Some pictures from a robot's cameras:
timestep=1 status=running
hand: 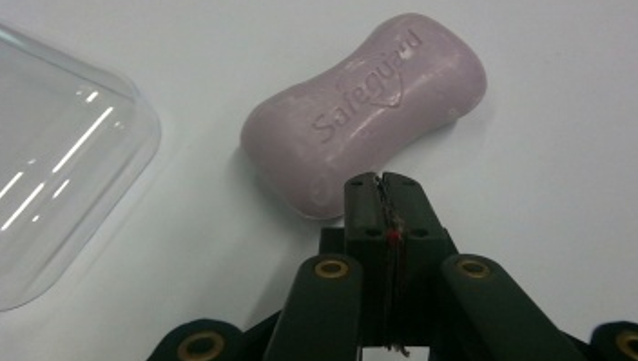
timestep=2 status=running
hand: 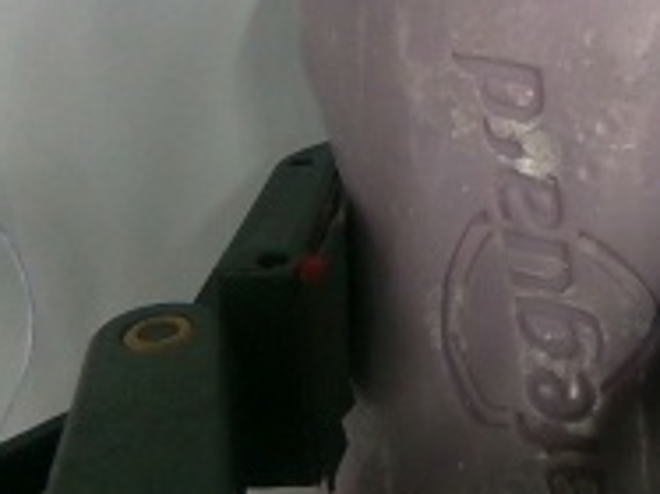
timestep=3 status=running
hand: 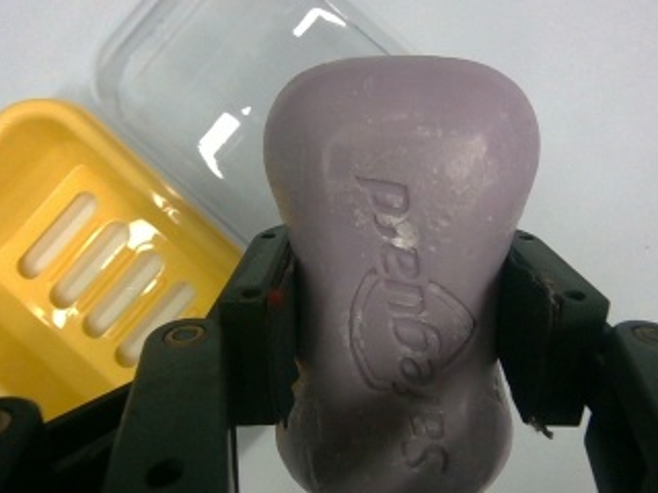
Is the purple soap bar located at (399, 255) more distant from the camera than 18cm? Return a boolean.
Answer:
false
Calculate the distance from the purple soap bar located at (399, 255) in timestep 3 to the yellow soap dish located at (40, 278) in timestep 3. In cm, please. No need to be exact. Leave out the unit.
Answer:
16
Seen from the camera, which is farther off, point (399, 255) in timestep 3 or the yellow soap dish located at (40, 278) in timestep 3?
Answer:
yellow soap dish located at (40, 278) in timestep 3
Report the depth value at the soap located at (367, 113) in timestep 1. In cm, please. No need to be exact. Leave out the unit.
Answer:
13
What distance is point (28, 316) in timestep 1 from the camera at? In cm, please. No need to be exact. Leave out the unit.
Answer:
14
